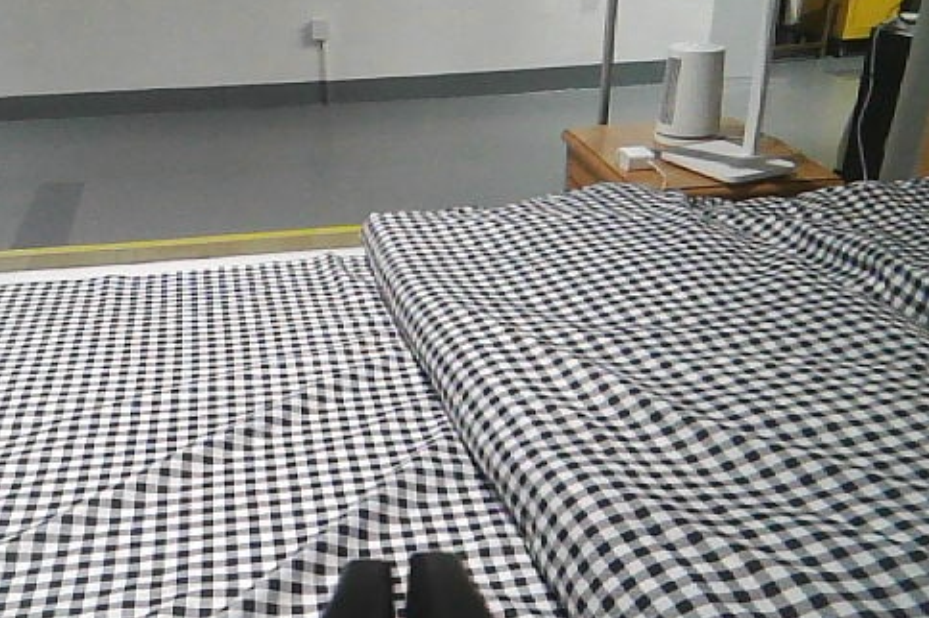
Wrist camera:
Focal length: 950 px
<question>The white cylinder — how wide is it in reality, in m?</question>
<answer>0.12 metres</answer>
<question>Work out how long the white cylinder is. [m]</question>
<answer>0.19 metres</answer>
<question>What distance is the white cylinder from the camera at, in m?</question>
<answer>1.94 metres</answer>
